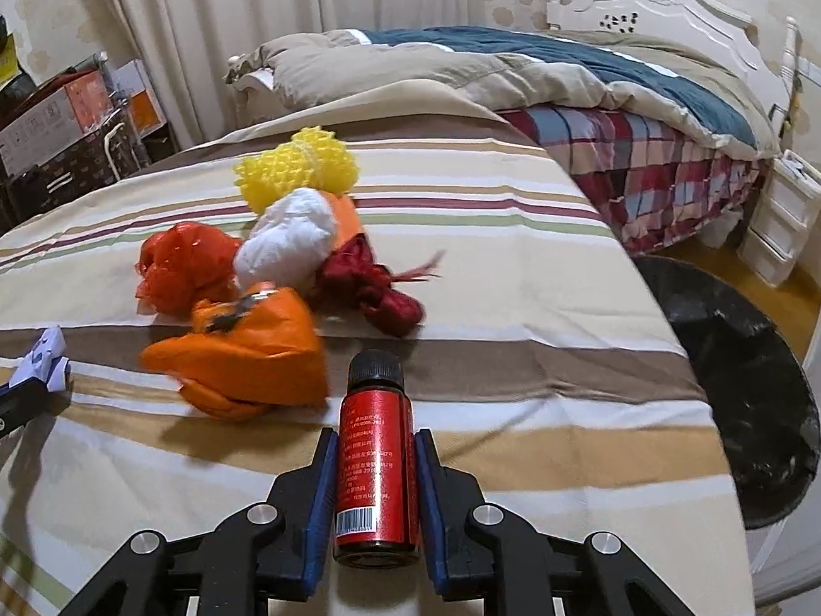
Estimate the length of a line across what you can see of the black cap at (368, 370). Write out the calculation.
Real size: about 1.8 cm
Edge pixels: (348, 370), (402, 370)
Size in the image = 402 - 348 = 54 px
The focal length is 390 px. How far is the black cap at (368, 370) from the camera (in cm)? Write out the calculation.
Distance from the camera = focal length * real size / size in the image = 390 * 1.8 / 54 = 13.0 cm
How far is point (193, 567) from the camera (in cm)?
6.4
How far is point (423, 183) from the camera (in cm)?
25.9
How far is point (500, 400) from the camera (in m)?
0.140
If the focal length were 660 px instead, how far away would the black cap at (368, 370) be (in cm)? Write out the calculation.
Distance from the camera = focal length * real size / size in the image = 660 * 1.8 / 54 = 22.0 cm
